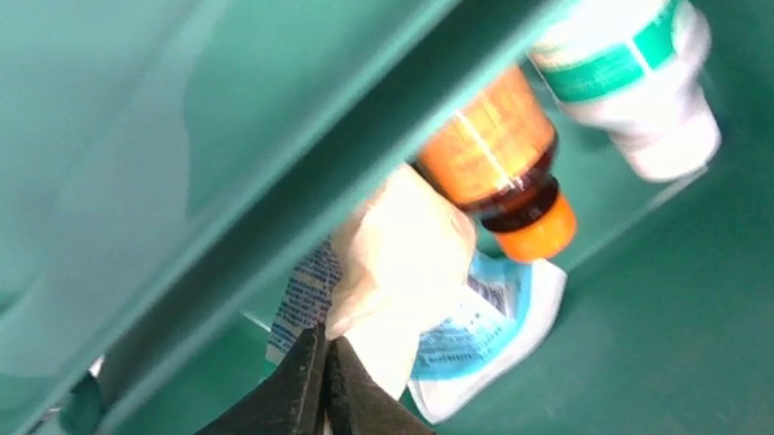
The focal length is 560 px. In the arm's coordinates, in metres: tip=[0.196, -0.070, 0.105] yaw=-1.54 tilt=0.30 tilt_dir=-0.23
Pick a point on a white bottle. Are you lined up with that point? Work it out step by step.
White bottle: at (623, 55)
Where the gripper would land: (322, 306)
Offset right in the image ≈ 0.086 m
Offset up in the image ≈ 0.064 m
Image right, in the arm's axes = (cos(yaw), sin(yaw)) = (cos(-1.54), sin(-1.54)) = (0.031, -1.000)
Image up, in the arm's axes = (-sin(yaw), cos(yaw)) = (1.000, 0.031)
Move = offset right × image right + offset up × image up = 0.086 × (0.031, -1.000) + 0.064 × (1.000, 0.031) = (0.067, -0.084) m
Target = tip + move = (0.196, -0.070) + (0.067, -0.084) = (0.263, -0.154) m
Length of the move = √(0.067² + (-0.084)²) = 0.107 m
Lined up (within 0.02 m)? 0.107 ≥ 0.02, so no
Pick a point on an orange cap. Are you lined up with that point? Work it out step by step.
Orange cap: at (538, 240)
Where the gripper would land: (322, 306)
Offset right in the image ≈ 0.078 m
Offset up in the image ≈ 0.000 m
Image right, in the arm's axes = (cos(yaw), sin(yaw)) = (cos(-1.54), sin(-1.54)) = (0.031, -1.000)
Image up, in the arm's axes = (-sin(yaw), cos(yaw)) = (1.000, 0.031)
Move = offset right × image right + offset up × image up = 0.078 × (0.031, -1.000) + 0.000 × (1.000, 0.031) = (0.002, -0.078) m
Target = tip + move = (0.196, -0.070) + (0.002, -0.078) = (0.198, -0.148) m
Length of the move = √(0.002² + (-0.078)²) = 0.078 m
Lined up (within 0.02 m)? 0.078 ≥ 0.02, so no
